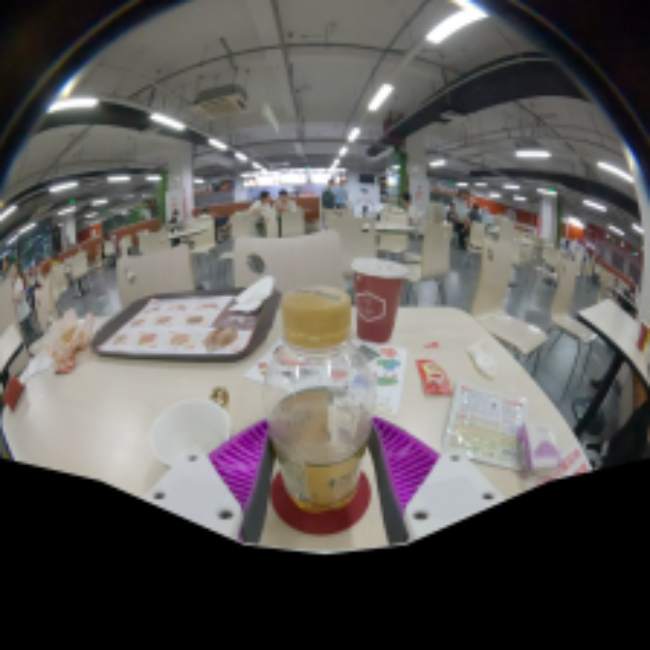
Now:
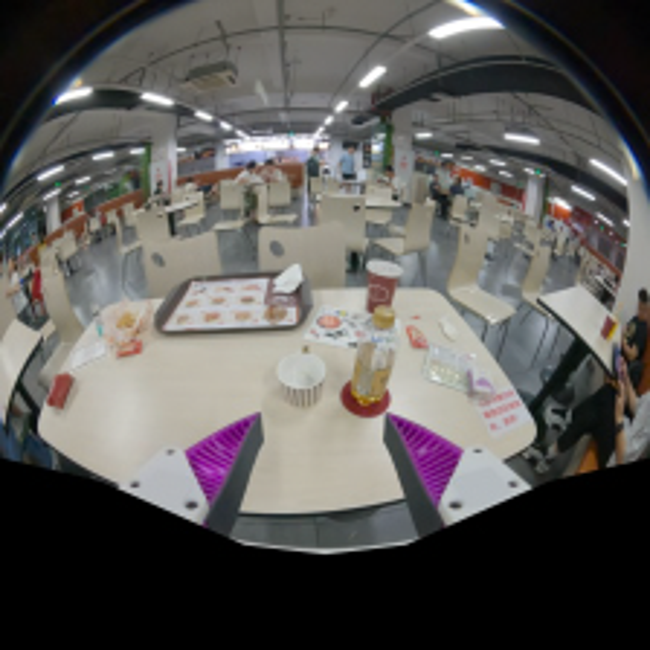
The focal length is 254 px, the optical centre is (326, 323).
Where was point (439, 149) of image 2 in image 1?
[454, 178]
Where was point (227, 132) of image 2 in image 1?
[244, 163]
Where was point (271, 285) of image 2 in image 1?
[231, 303]
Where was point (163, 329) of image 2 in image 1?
[98, 348]
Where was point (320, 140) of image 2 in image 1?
[337, 174]
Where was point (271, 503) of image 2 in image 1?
out of view
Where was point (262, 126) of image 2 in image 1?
[278, 158]
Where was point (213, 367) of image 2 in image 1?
[119, 401]
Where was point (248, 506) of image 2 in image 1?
out of view
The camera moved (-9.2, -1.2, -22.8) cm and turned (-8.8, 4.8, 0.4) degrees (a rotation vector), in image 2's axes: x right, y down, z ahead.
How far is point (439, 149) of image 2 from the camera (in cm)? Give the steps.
In image 1: (454, 178)
Lens distortion: too large to triangulate
Depth by eye: about 621.5 cm
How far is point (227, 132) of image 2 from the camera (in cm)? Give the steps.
In image 1: (244, 163)
Lens distortion: too large to triangulate
Depth by eye: about 548.6 cm
